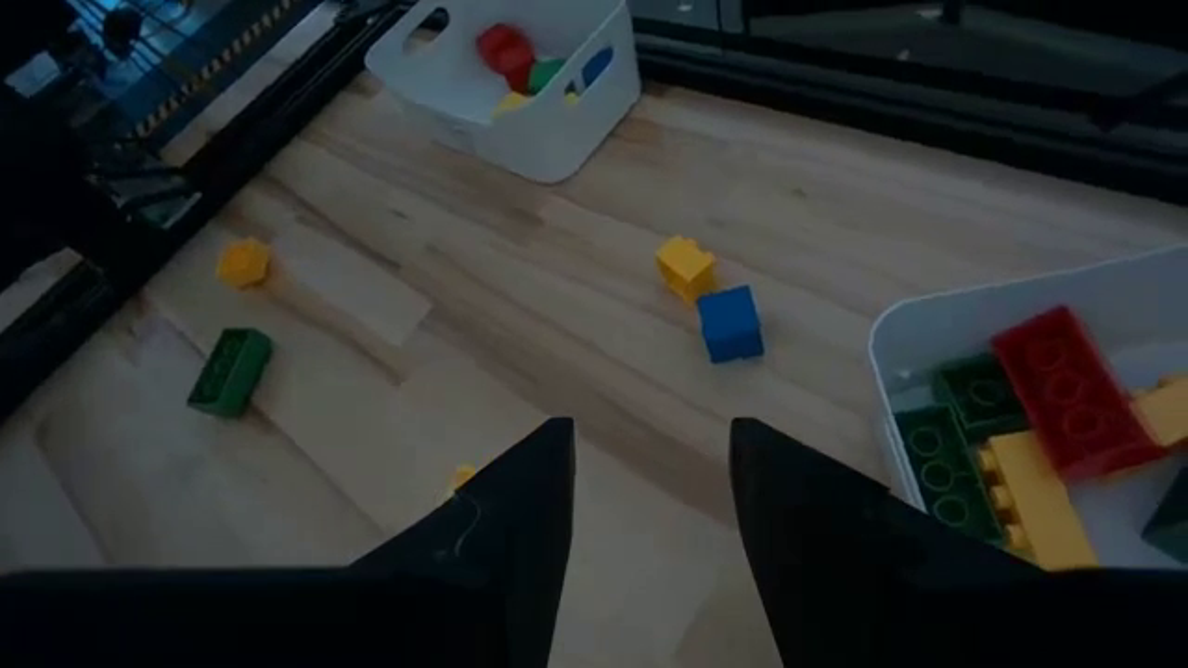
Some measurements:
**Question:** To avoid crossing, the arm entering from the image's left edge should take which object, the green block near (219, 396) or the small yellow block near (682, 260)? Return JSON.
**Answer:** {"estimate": "the green block"}

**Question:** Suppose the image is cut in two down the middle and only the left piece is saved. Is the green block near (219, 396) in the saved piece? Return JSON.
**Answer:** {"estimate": "yes"}

